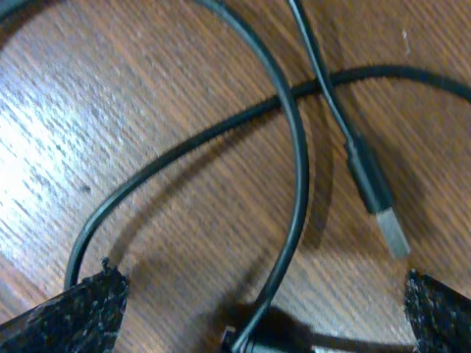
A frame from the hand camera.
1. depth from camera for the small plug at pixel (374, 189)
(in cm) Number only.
8.9
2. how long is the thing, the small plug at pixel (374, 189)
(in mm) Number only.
39
